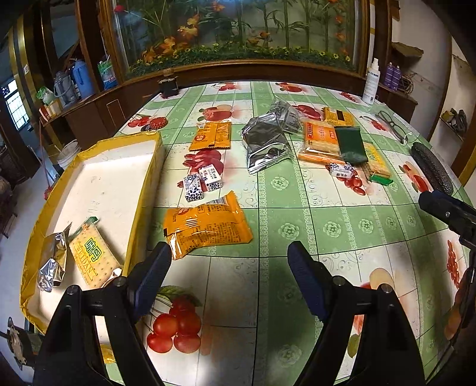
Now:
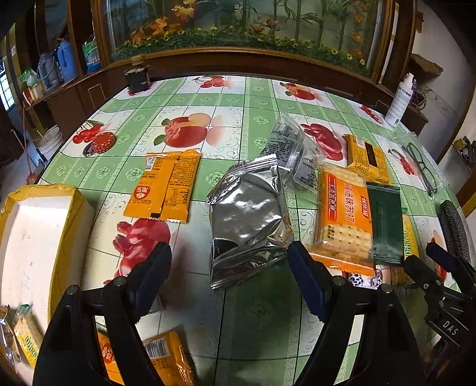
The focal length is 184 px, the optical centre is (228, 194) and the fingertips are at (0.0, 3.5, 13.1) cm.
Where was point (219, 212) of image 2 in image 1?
[248, 134]
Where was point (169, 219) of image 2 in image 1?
[219, 147]
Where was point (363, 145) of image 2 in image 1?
[334, 111]
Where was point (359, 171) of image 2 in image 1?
[330, 122]
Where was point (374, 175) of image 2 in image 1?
[342, 124]
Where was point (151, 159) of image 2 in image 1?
[201, 124]
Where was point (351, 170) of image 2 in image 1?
[323, 121]
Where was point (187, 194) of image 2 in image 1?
[228, 136]
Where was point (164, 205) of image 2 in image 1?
[216, 141]
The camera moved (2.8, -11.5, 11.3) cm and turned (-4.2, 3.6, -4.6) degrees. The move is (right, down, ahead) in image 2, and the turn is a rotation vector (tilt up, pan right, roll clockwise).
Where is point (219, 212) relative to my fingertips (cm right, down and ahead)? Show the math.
In image 1: (248, 134)
Lens distortion: small
Without the rotation = (248, 134) rotated by (4.2, -3.6, 4.6) degrees = (242, 120)
Shift in y = 120 - 212 = -92 px
Pixels from centre = 120 - 194 = -74 px
Depth = (focal length * move down - pixels from centre * move ahead) / shift = (184 * (-11.5) - (-74) * 11.3) / (-92) = (-2116 - (-836.2)) / (-92) = -1279.8 / (-92) = 13.9 cm
Right of the camera = (x - centre x) * depth / focal length = (219 - 228) * 13.9 / 184 = -0.7 cm
Down from the camera = (y - centre y) * depth / focal length = (212 - 194) * 13.9 / 184 = 1.4 cm
From the fingertips = (right, down, depth) - fingertips = (-0.7, 1.4, 13.9) - (0.0, 3.5, 13.1) = (-0.7, -2.1, 0.8) cm
Between the fingers? no
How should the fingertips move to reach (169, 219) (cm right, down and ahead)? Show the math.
In image 1: (219, 147)
Lens distortion: small
Without the rotation = (219, 147) rotated by (4.2, -3.6, 4.6) degrees = (212, 131)
Shift in y = 131 - 219 = -88 px
Pixels from centre = 131 - 194 = -63 px
Depth = (focal length * move down - pixels from centre * move ahead) / shift = (184 * (-11.5) - (-63) * 11.3) / (-88) = (-2116 - (-711.9)) / (-88) = -1404.1 / (-88) = 16.0 cm
Right of the camera ≈ -5.4 cm
Down from the camera ≈ 2.2 cm
From the fingertips = (right, down, depth) - fingertips = (-5.4, 2.2, 16.0) - (0.0, 3.5, 13.1) = (-5.4, -1.3, 2.9) cm
Between the fingers? no
